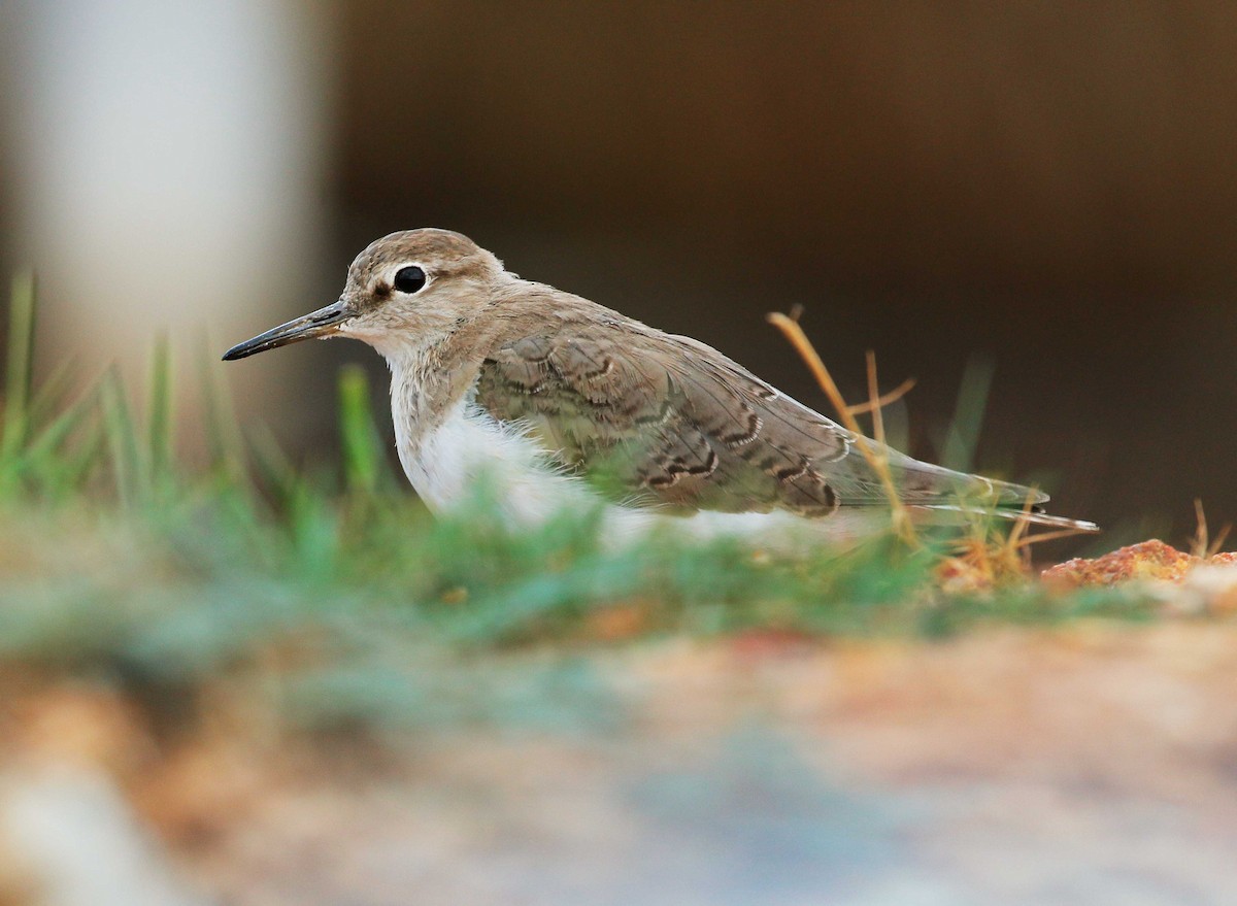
Question: Please estimate how far the orange rock @ (1124, 566) lies from the bird @ (606, 407).
(1) 24.8 centimetres (2) 11.4 centimetres (3) 2.4 centimetres (4) 5.2 centimetres
Answer: (2) 11.4 centimetres

Question: What depth does the camera see the bird @ (606, 407) at?
(1) 21.1 centimetres (2) 14.6 centimetres (3) 30.6 centimetres (4) 44.4 centimetres
Answer: (4) 44.4 centimetres

Question: How long is the bird @ (606, 407) at its longest point?
(1) 19.1 centimetres (2) 29.9 centimetres
Answer: (1) 19.1 centimetres

Question: Depth to the orange rock @ (1124, 566), please.
(1) 40.6 centimetres (2) 24.5 centimetres
Answer: (1) 40.6 centimetres

